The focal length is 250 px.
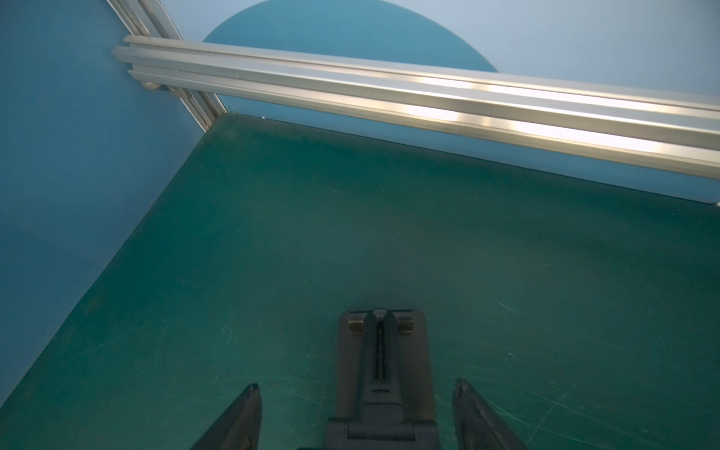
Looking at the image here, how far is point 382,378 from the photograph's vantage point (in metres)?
0.131

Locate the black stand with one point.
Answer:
(383, 362)

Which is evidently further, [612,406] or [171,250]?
[171,250]

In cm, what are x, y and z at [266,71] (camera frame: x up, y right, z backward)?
(14.7, -8.0, -22.5)

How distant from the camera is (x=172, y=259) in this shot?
0.263 meters

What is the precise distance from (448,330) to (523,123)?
15.1 cm

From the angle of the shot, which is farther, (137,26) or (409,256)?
(137,26)

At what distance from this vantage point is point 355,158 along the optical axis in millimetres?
286

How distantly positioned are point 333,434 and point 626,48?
277 millimetres

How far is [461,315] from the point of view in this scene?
7.99 inches

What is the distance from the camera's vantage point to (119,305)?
0.250 m

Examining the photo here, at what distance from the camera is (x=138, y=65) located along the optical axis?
27.8 centimetres

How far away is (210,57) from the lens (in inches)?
9.57

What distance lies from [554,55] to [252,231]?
288mm

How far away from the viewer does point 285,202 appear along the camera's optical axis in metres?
0.274

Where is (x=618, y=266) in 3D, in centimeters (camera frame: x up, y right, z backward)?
(-1.4, 21.2, -20.2)

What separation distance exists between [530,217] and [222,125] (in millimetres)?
382

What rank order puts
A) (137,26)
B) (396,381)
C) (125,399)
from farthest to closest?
(137,26)
(125,399)
(396,381)

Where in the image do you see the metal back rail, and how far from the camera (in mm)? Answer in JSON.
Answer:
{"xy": [389, 89], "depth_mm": 193}
